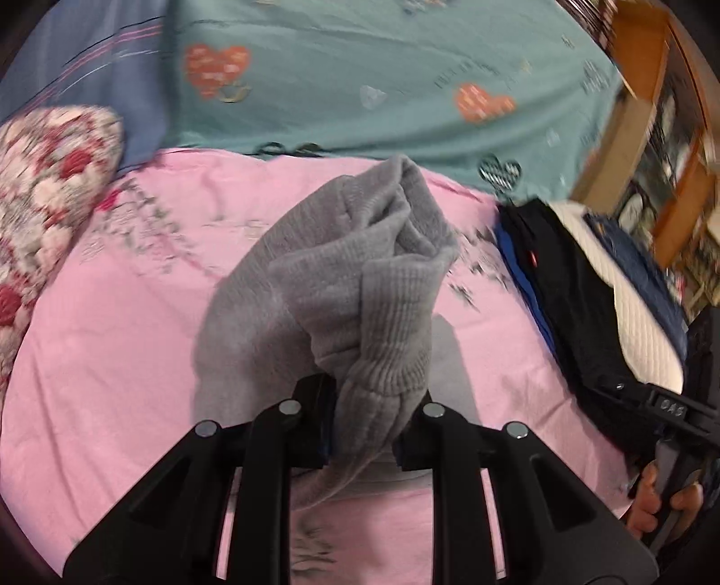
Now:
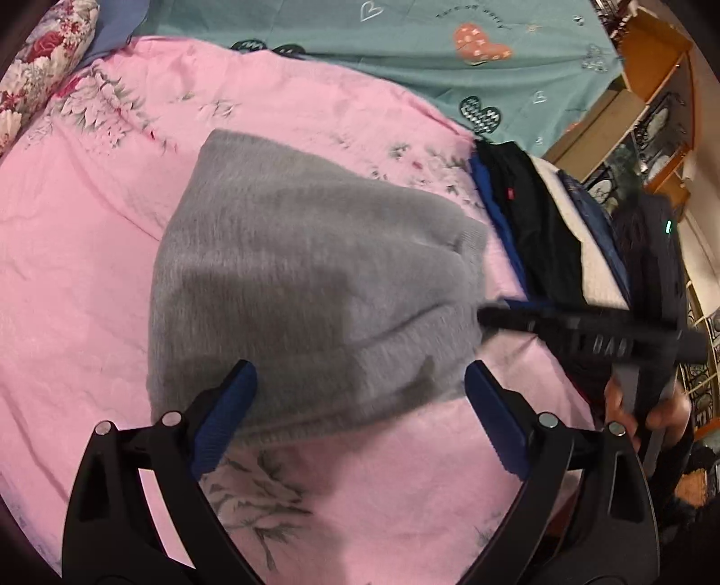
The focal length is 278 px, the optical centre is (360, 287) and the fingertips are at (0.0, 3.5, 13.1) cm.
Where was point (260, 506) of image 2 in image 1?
[298, 555]
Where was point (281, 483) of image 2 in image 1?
[316, 540]
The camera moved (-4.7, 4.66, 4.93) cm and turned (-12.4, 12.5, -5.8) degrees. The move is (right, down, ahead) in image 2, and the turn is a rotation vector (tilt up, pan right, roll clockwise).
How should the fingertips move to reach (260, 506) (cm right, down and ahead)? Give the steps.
In image 1: (298, 555)
Lens distortion: too large to triangulate
Estimated depth ≈ 13.0 cm
Right of the camera ≈ -6.5 cm
Down from the camera ≈ 14.3 cm
Offset = (right, down, depth) − fingertips = (-6.5, 14.3, 13.0) − (0.0, 3.5, 13.1) = (-6.5, 10.8, -0.1) cm
Would the fingertips close on that exact spot? no
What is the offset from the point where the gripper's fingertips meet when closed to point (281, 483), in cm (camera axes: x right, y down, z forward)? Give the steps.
In image 1: (316, 540)
Lens distortion: too large to triangulate
Estimated depth ≈ 14.7 cm
Right of the camera ≈ -5.3 cm
Down from the camera ≈ 13.2 cm
Offset = (right, down, depth) − fingertips = (-5.3, 13.2, 14.7) − (0.0, 3.5, 13.1) = (-5.3, 9.7, 1.6) cm
Would the fingertips close on that exact spot? no
